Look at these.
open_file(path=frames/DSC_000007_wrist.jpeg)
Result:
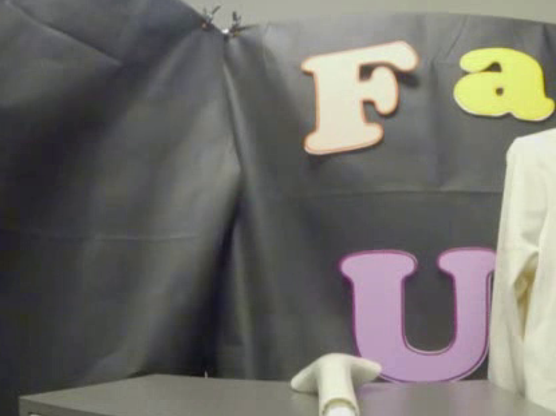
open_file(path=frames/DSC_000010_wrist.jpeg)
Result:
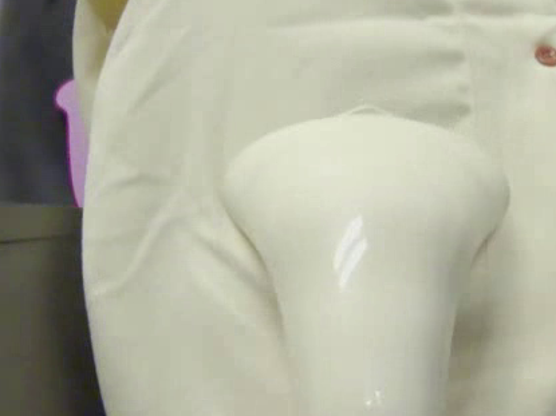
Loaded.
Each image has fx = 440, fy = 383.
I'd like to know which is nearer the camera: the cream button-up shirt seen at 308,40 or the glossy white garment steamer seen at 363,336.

glossy white garment steamer

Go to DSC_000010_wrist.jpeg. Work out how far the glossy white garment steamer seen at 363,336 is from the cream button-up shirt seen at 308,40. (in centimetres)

15.5

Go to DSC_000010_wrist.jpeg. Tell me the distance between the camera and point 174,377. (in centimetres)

16.3

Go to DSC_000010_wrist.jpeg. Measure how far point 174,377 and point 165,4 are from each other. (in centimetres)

20.6

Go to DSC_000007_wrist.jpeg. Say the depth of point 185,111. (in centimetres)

87.8

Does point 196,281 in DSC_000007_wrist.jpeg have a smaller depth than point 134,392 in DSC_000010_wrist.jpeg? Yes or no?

No

